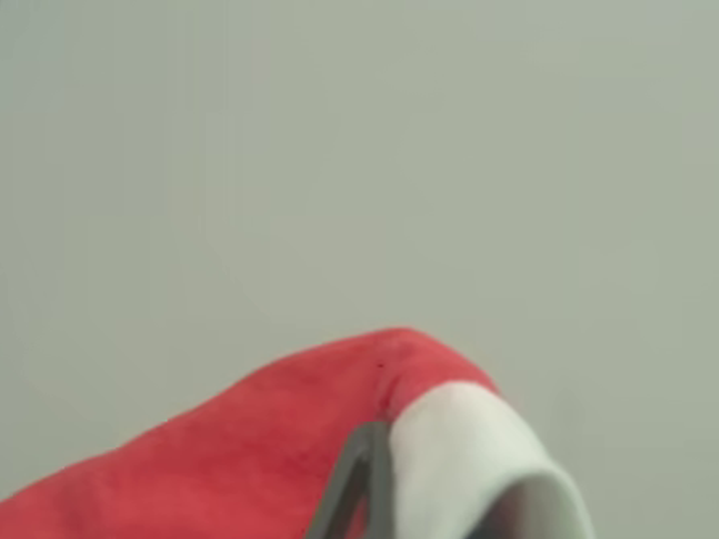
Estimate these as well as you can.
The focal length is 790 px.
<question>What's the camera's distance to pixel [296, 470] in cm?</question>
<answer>12.8</answer>
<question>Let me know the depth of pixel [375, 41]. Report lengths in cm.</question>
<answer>61.7</answer>
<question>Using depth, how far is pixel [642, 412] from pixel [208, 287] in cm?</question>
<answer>46.9</answer>
